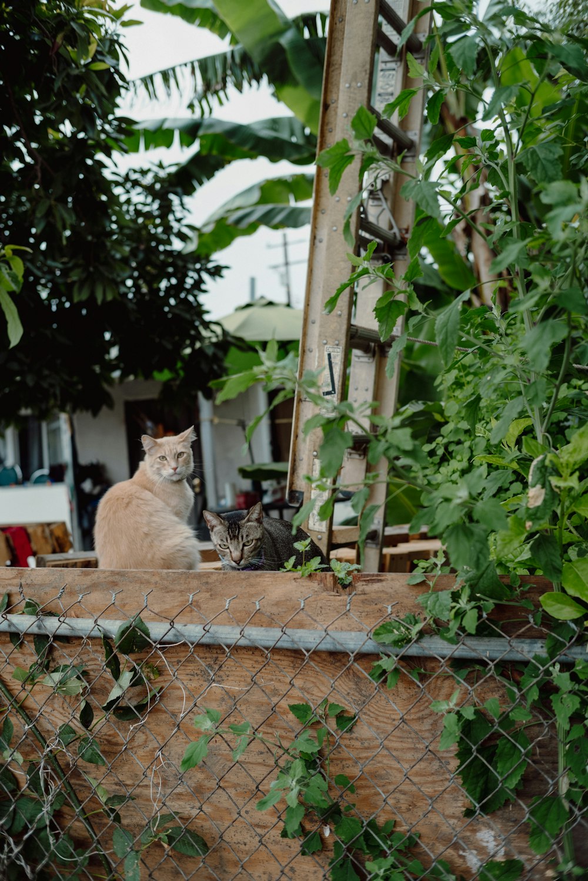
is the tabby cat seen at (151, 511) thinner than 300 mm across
yes

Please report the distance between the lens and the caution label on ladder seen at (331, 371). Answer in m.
2.11 m

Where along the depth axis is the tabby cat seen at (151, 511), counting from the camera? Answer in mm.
2180 mm

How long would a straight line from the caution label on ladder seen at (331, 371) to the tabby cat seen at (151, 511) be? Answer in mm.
518 mm

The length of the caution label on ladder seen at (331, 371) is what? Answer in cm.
11 cm

